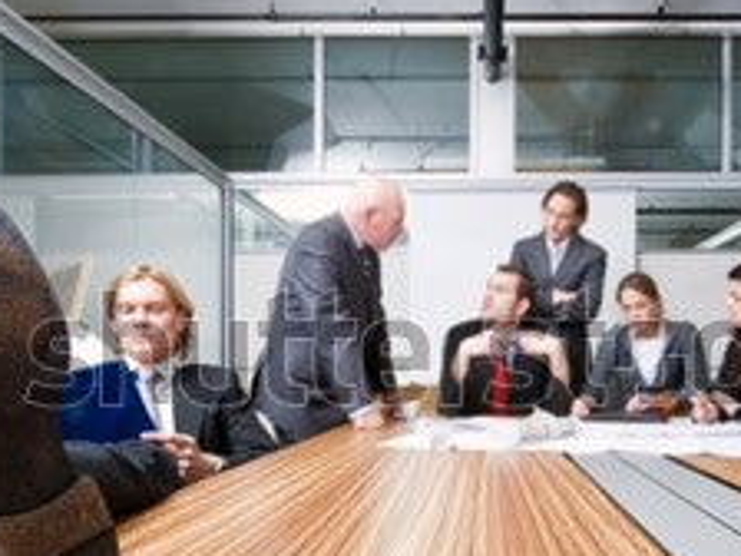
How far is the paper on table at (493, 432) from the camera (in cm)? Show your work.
Edges: (388, 441), (576, 428)
Physical span ≈ 29.7 cm
Span in pixels = √((576 - 388)² + (441 - 428)²) = 188 px
Focal length ≈ 760 px
Depth = focal length × physical span / span in pixels = 760 × 29.7 / 188 = 120.1 cm
